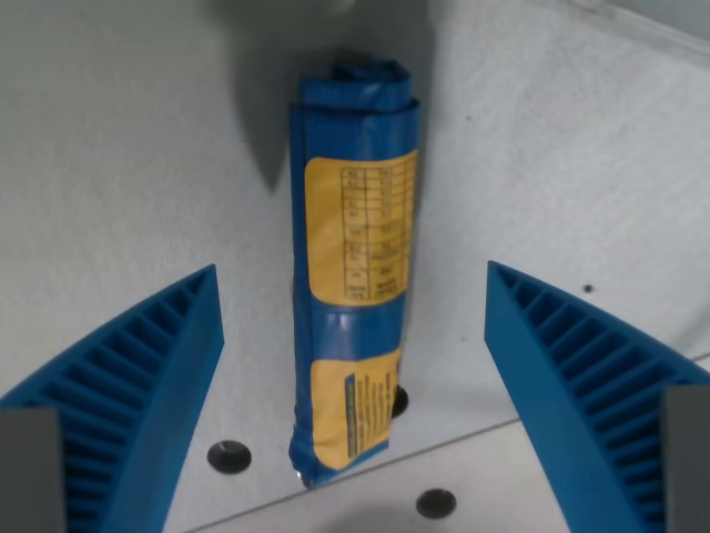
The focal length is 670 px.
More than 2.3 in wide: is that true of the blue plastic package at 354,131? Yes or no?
No
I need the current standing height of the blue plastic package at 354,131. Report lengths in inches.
1.2
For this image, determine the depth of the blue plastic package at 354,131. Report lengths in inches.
7.5
